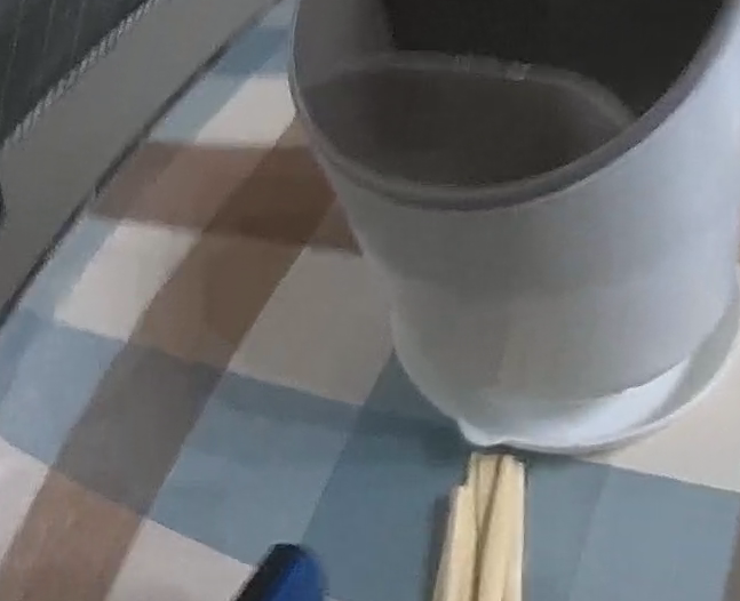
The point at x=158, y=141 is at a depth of 16.1in.
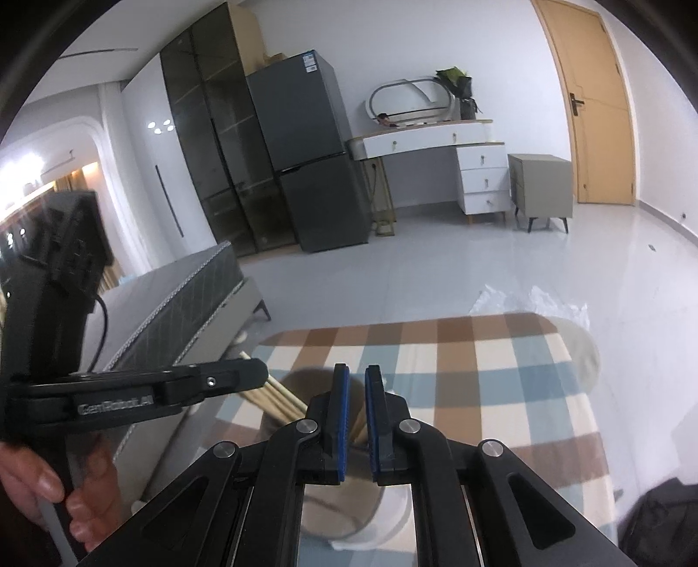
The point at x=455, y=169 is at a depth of 63.7in.
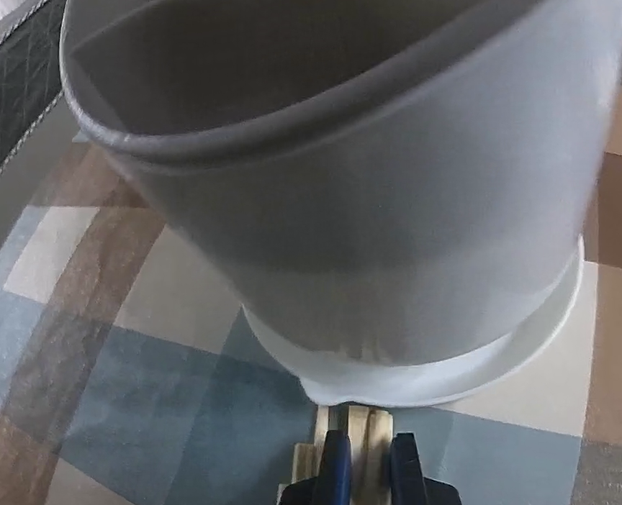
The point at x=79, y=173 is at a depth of 10.9in.
